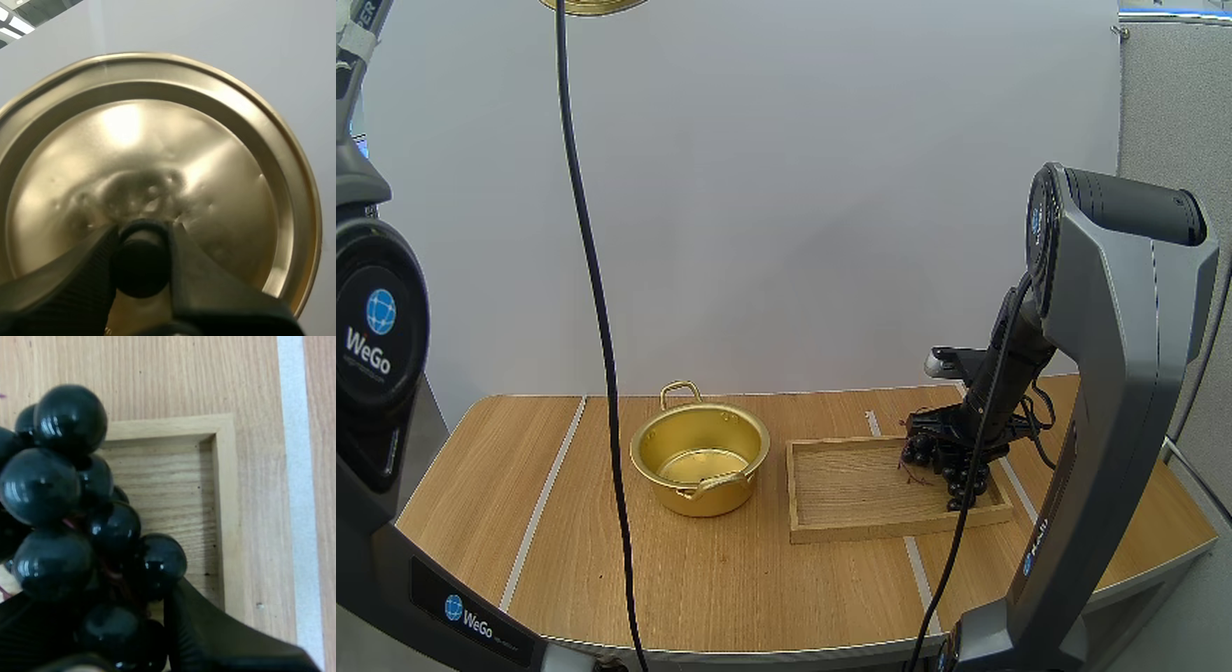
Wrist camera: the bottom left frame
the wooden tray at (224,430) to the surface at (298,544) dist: 2.6 inches
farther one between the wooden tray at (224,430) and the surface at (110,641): The wooden tray at (224,430)
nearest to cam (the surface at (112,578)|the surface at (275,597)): The surface at (112,578)
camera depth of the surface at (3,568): 5.2 inches
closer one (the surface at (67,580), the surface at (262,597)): The surface at (67,580)
